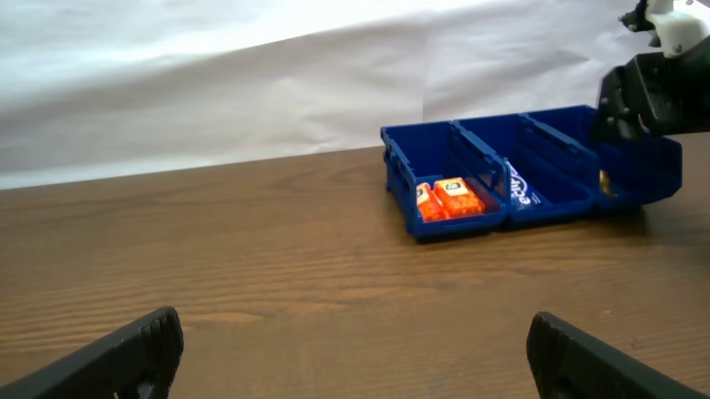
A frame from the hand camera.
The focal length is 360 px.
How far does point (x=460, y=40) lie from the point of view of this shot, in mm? about 551 millimeters
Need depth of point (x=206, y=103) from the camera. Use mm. about 564 millimeters
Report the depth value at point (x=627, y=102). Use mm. about 324 millimeters
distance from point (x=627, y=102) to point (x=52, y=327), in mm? about 566 millimeters
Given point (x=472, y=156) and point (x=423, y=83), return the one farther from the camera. point (x=423, y=83)
